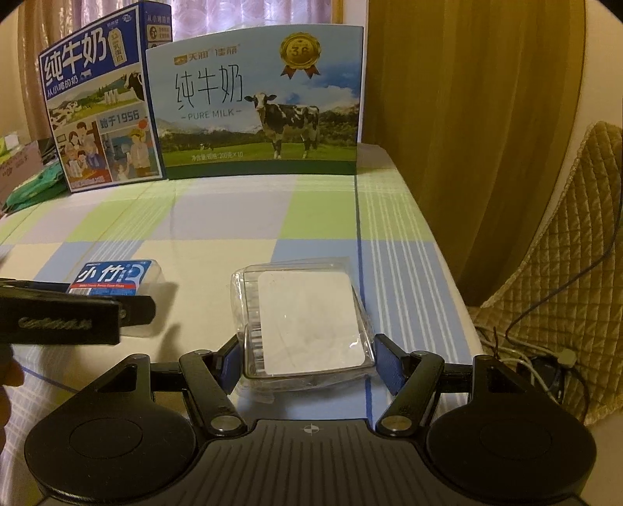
Q1. Can you tell whether the white card at pixel column 308, row 317 is broader than 3 inches? Write 1 for yes and 0 for no.
A1. 0

